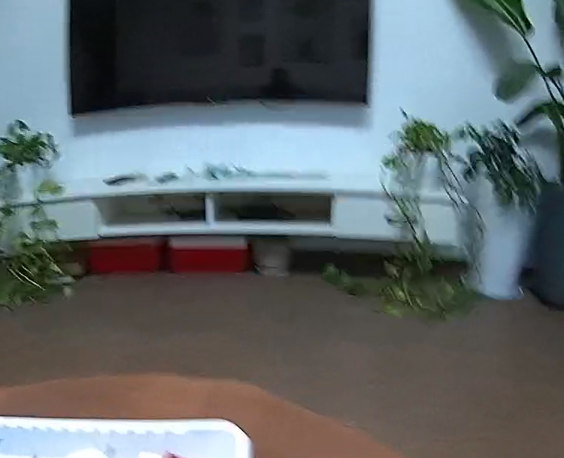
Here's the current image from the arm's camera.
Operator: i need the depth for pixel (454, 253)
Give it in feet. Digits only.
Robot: 6.0
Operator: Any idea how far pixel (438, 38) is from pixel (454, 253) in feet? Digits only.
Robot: 3.1
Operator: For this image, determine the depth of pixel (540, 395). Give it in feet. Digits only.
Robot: 3.8
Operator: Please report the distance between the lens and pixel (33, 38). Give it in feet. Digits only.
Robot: 5.9
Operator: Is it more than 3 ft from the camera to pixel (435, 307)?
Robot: yes
